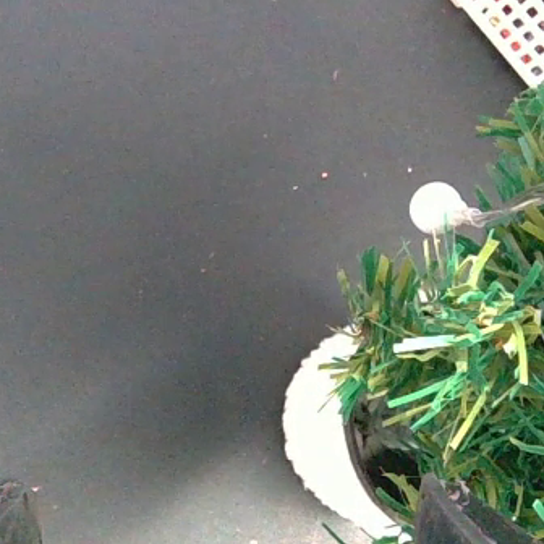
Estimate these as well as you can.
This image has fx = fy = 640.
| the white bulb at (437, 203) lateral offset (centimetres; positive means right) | +6.1 |
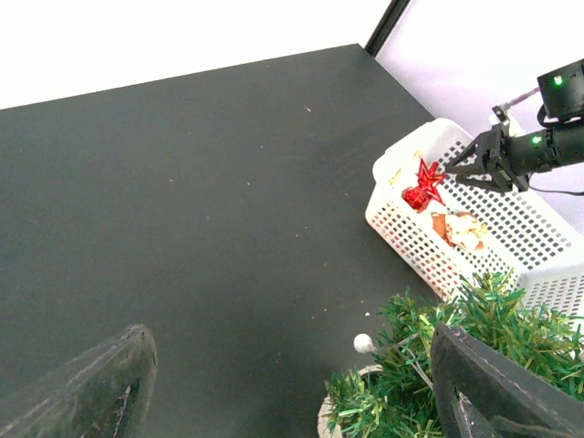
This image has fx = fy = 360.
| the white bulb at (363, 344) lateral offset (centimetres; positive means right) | +5.7 |
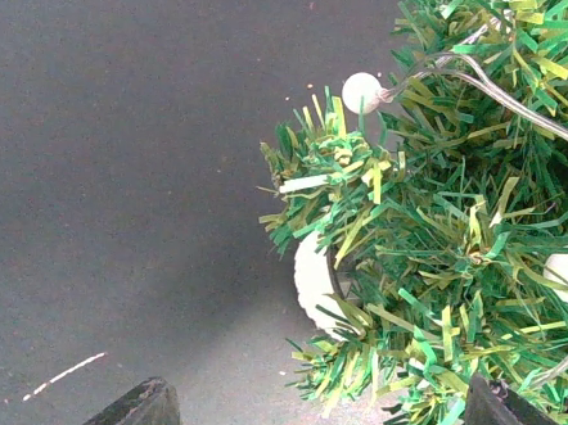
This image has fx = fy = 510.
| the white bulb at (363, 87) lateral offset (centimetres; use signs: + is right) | +1.3 |
